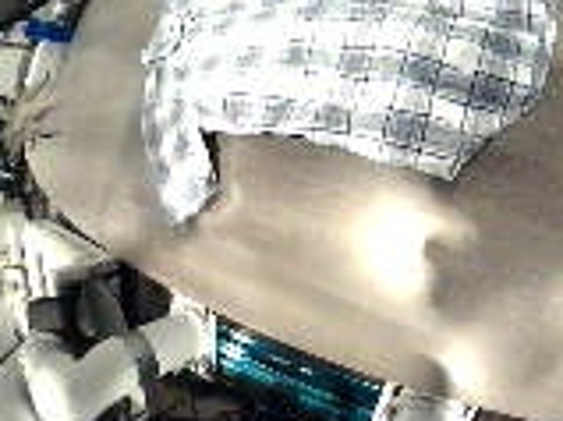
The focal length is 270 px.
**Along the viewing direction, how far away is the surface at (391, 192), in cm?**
24.0 cm

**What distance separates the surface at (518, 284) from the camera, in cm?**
17.2 cm

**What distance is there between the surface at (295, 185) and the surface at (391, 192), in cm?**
10.1 cm

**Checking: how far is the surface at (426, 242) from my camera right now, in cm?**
22.1 cm

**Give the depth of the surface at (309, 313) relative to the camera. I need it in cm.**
28.1 cm

